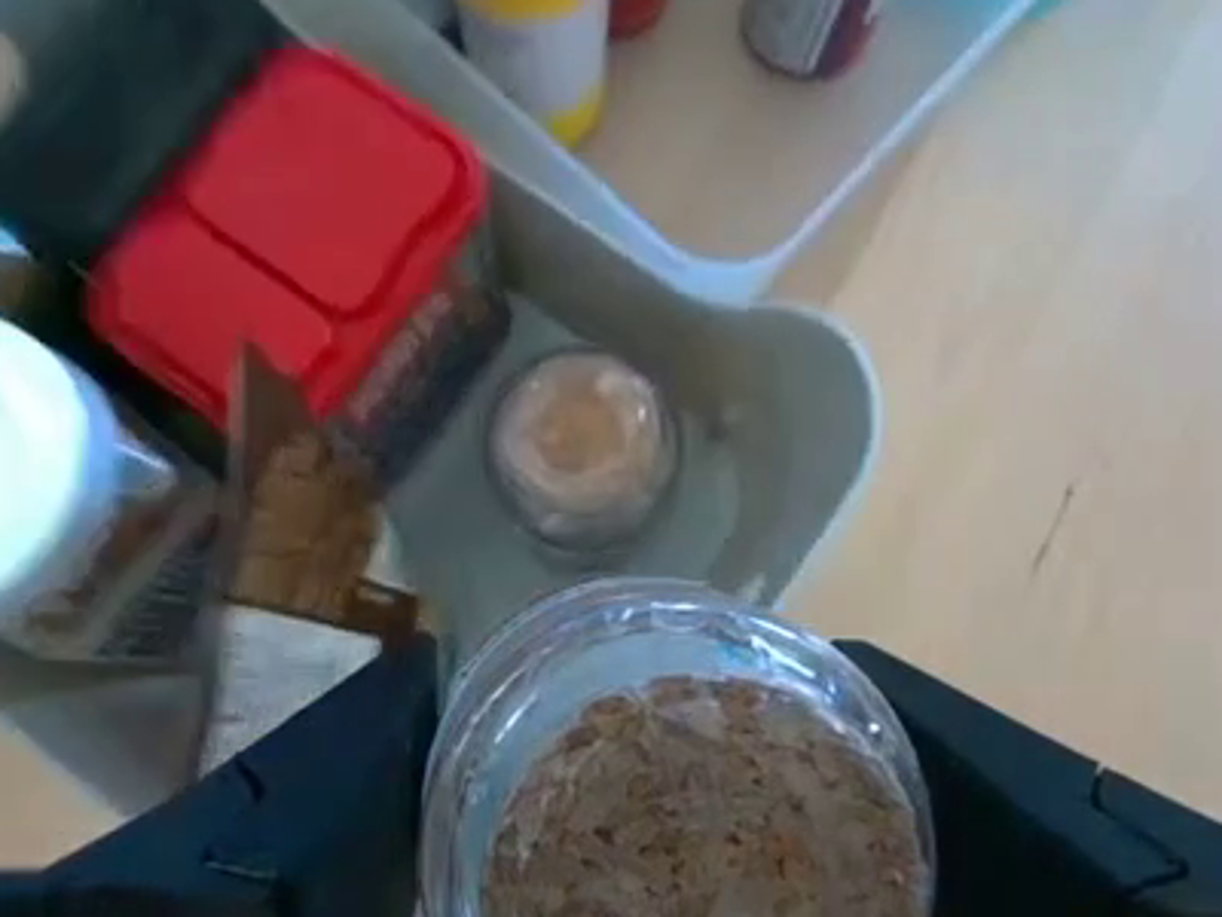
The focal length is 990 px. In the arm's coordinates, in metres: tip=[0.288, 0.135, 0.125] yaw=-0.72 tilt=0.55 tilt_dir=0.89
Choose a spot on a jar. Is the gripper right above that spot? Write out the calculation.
Jar: at (621, 634)
Where the gripper would land: (628, 684)
Gap right in the image ≈ -0.002 m
Gap up in the image ≈ 0.002 m
Image right, in the arm's axes = (cos(yaw), sin(yaw)) = (cos(-0.72), sin(-0.72)) = (0.752, -0.659)
Image up, in the arm's axes = (-sin(yaw), cos(yaw)) = (0.659, 0.752)
Move = gap right · image right + gap up · image up = -0.002 · (0.752, -0.659) + 0.002 · (0.659, 0.752) = (0.000, 0.003) m
Target = tip + move = (0.288, 0.135) + (0.000, 0.003) = (0.288, 0.138) m
Distance to move = √(0.000² + 0.003²) = 0.003 m
Lined up (within 0.02 m)? 0.003 < 0.02, so yes
